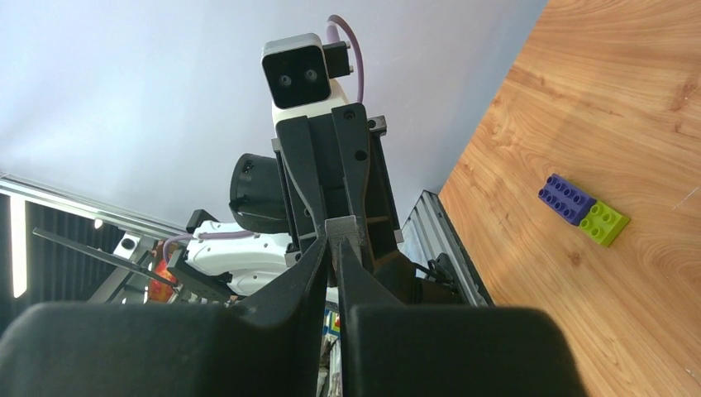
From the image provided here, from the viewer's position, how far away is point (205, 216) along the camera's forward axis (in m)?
0.492

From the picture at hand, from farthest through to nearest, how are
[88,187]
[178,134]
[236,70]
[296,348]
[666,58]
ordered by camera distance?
[88,187] > [178,134] > [236,70] > [666,58] > [296,348]

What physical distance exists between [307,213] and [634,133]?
326 mm

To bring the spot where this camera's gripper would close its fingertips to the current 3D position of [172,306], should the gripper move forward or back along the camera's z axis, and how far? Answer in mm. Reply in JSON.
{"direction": "back", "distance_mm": 116}

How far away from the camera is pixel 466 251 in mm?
551

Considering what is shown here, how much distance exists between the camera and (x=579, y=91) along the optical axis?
0.425 m

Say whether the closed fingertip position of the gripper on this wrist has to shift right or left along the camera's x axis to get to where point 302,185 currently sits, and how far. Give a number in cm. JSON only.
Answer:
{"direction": "left", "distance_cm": 2.0}

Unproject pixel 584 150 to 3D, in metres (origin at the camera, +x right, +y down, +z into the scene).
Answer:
(0.260, -0.051, 0.388)

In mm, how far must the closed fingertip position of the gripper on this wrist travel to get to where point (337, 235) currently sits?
4

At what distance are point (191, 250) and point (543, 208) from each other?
43.9 cm

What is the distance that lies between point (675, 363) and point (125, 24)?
2.718 feet

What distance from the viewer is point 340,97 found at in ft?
0.848

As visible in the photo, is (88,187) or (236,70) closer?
(236,70)

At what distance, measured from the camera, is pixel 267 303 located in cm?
7.9

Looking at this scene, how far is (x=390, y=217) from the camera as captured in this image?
0.759ft

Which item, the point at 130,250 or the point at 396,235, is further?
the point at 130,250

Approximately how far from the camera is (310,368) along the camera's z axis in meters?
0.101

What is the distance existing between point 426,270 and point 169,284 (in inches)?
17.77

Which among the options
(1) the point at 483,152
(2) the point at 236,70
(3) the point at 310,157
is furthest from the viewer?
(2) the point at 236,70

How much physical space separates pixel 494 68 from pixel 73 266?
3.109m

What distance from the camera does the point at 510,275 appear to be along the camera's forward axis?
0.436 m

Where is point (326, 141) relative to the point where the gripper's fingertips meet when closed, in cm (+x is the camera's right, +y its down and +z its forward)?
(-0.7, -5.5, 8.4)

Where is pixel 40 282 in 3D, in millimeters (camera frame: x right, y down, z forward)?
(-1988, 555, 2276)

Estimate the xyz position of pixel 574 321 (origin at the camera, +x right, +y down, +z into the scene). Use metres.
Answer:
(0.214, 0.117, 0.331)

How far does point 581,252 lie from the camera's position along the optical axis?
0.348m

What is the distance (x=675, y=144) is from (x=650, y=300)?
0.133 meters
